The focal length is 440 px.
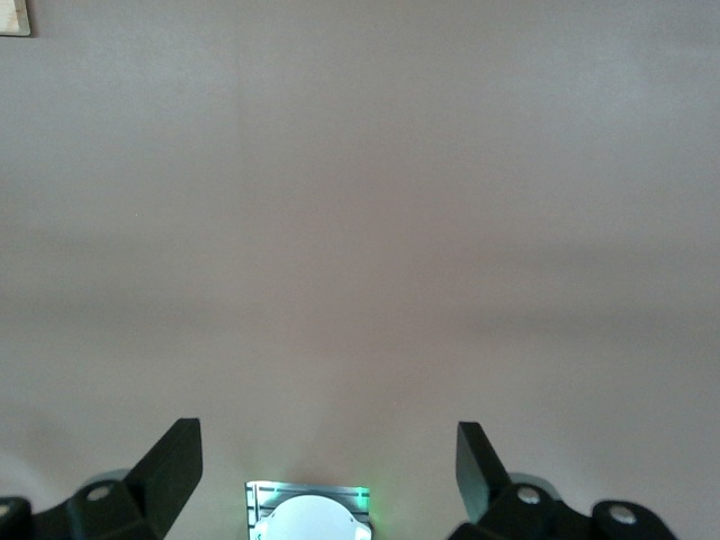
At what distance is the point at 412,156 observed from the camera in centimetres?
52.5

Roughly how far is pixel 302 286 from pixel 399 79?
283 millimetres

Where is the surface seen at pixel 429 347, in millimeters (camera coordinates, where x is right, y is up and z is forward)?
(91, -104, 601)

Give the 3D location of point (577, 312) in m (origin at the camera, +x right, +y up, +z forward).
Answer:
(0.286, -0.054, 0.578)

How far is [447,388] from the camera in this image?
0.620 metres

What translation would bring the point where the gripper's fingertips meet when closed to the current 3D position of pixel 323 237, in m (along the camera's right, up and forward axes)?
(-0.040, 0.103, 0.396)

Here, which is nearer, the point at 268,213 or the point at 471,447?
the point at 471,447

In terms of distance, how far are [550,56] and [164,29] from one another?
1.440ft

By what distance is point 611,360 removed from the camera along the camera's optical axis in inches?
23.50

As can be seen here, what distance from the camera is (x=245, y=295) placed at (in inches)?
23.17

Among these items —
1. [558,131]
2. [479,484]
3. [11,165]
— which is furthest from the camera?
[11,165]

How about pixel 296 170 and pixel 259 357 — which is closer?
pixel 296 170

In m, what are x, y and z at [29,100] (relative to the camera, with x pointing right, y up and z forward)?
(-0.402, 0.207, 0.521)

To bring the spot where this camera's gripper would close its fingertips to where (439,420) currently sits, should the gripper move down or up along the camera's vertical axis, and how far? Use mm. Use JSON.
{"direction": "down", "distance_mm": 158}

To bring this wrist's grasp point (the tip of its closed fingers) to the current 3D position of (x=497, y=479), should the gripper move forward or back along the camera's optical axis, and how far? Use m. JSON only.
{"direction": "back", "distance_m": 0.050}

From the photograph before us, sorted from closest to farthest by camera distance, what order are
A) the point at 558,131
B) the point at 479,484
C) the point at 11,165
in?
1. the point at 479,484
2. the point at 558,131
3. the point at 11,165

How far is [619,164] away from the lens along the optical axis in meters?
0.519

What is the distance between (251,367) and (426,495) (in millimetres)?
343

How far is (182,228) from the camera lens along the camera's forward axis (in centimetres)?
56.3

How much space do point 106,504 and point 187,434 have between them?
37 millimetres

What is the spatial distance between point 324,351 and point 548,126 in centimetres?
40.4

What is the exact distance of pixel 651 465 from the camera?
0.646 m

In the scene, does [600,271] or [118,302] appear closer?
[600,271]

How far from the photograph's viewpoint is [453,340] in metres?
0.597

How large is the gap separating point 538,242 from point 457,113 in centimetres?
19.1

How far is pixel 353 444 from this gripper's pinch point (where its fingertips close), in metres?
0.531

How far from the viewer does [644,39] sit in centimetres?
47.8
